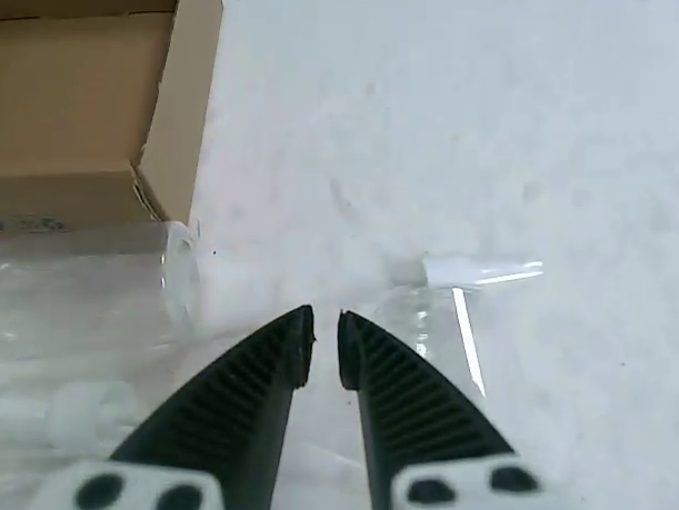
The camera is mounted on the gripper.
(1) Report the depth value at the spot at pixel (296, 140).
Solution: 254 millimetres
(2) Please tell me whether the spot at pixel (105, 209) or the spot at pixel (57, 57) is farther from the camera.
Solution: The spot at pixel (57, 57)
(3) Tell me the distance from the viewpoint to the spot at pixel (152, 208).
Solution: 189 millimetres
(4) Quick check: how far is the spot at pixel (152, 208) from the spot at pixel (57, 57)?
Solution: 161 millimetres
